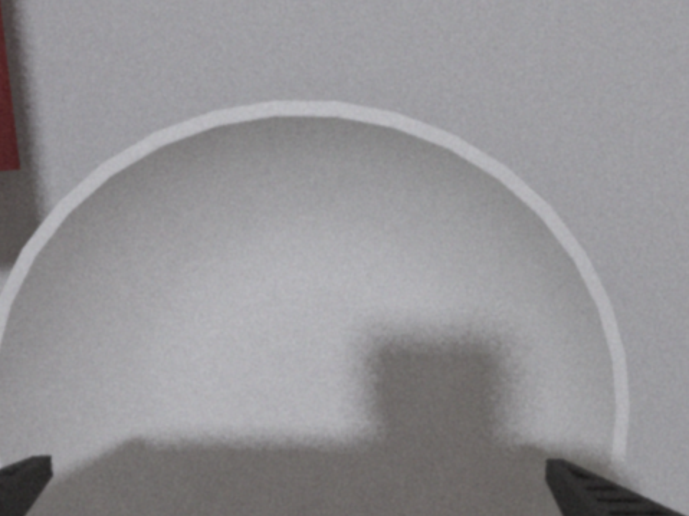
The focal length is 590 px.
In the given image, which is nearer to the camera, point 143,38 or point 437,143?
point 437,143

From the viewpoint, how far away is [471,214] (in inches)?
5.47

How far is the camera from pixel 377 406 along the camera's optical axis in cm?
16.5

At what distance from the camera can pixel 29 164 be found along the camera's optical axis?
0.156 meters

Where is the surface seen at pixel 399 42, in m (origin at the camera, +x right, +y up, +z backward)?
(0.014, 0.055, -0.151)

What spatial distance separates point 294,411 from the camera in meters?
0.165

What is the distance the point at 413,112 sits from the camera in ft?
0.505

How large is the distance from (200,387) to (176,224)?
0.048 metres

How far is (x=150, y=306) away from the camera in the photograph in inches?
6.10

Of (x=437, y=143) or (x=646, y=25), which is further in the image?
(x=646, y=25)

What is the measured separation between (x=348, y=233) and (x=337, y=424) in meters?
0.055

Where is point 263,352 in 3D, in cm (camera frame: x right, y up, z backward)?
(-2.2, -2.6, -16.2)

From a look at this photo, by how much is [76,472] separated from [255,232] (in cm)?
7.7

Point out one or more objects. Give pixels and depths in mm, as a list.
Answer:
- bowl (304,335): 161 mm

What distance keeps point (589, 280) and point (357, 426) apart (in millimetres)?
76

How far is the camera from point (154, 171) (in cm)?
13.0

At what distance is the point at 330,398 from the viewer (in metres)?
0.165
